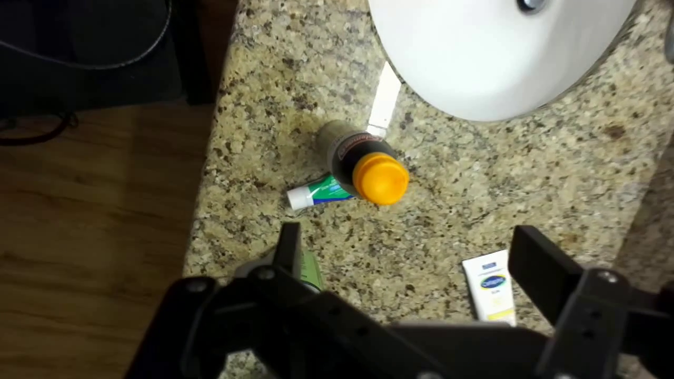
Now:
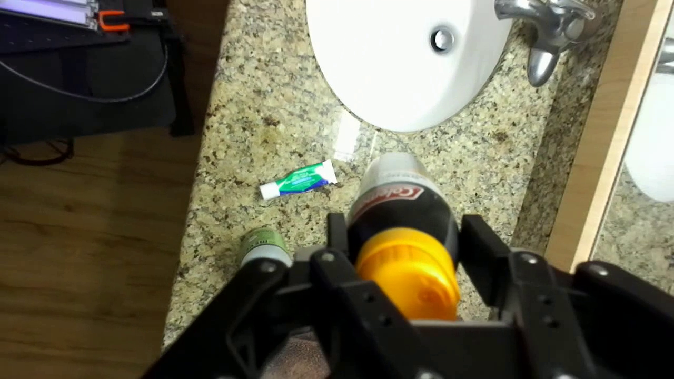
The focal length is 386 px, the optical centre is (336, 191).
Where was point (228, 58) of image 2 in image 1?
[250, 12]
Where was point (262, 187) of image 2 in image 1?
[290, 193]
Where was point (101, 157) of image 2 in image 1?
[113, 125]
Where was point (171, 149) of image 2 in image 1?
[189, 119]
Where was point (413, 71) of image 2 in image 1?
[505, 37]
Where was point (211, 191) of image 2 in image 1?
[223, 195]
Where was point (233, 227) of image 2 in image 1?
[251, 242]
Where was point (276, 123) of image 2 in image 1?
[312, 106]
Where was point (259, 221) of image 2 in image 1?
hidden
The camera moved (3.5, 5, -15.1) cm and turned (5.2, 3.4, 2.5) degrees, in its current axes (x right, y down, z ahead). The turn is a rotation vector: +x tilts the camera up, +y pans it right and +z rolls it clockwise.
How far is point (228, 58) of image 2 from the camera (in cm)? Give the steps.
In image 1: (250, 12)
Lens distortion: small
Without the rotation = (250, 12) rotated by (-5.2, -3.4, -2.5) degrees = (222, 55)
Parallax in x = 222 - 228 = -6 px, too small to triangulate
Depth ≈ 55.1 cm
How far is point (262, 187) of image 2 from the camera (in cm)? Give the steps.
In image 1: (290, 193)
Lens distortion: small
Without the rotation = (290, 193) rotated by (-5.2, -3.4, -2.5) degrees = (267, 231)
Parallax in y = 231 - 187 = 44 px
Pixels from centre = 231 - 191 = 40 px
Depth = (focal length · move down - pixels from centre · move ahead) / parallax = (386 · 5 - 40 · (-15.1)) / 44 = (1930 - (-604)) / 44 = 2534 / 44 = 57.6 cm
